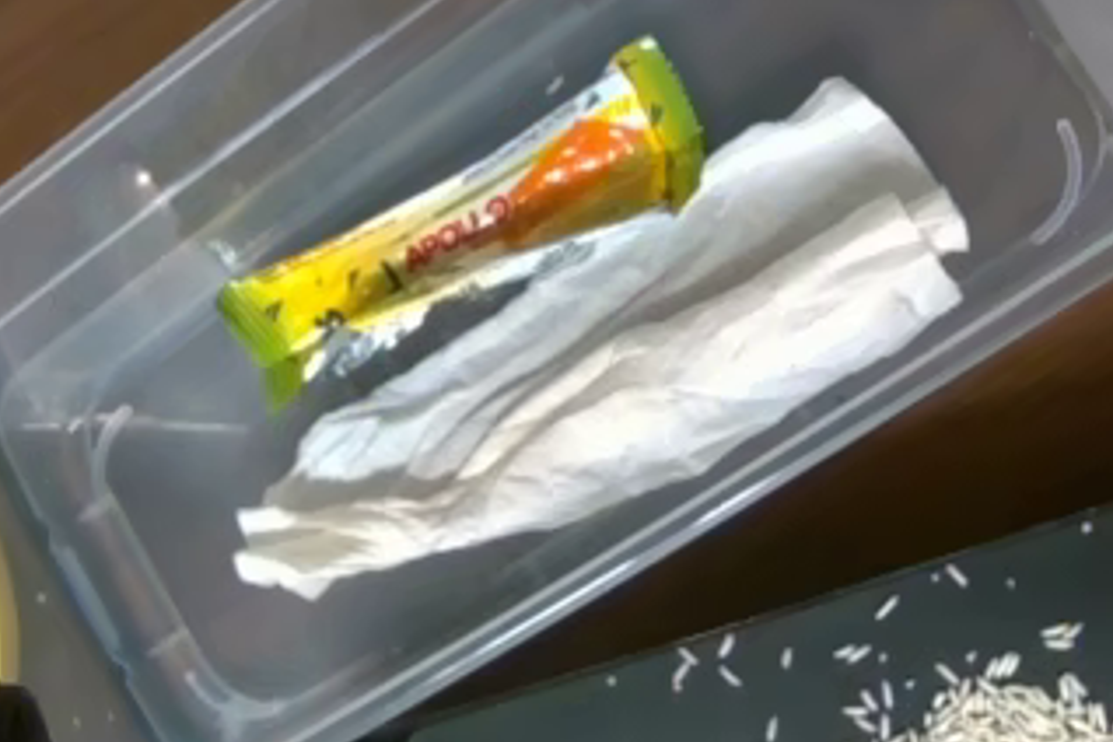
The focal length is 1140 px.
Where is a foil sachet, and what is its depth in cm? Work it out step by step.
Position in the image: (470, 225)
Edge pixels: (260, 359), (691, 104)
Apparent size = √((691 - 260)² + (359 - 104)²) = 501 px
Actual size ≈ 13.1 cm
Distance from the camera = focal length × actual size / apparent size = 1140 × 13.1 / 501 = 29.8 cm
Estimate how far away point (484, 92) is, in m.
0.32
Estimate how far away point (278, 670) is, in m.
0.33
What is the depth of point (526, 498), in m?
0.29
